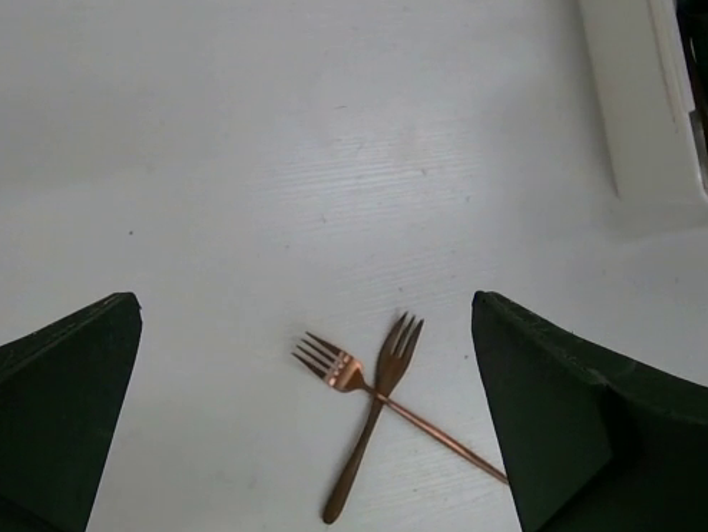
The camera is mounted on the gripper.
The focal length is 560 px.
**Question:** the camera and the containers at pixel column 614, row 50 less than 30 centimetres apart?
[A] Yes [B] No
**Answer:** B

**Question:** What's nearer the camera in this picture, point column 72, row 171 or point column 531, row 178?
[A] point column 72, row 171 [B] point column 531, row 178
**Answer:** A

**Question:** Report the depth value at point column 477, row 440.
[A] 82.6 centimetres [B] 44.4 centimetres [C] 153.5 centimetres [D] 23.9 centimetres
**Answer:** B

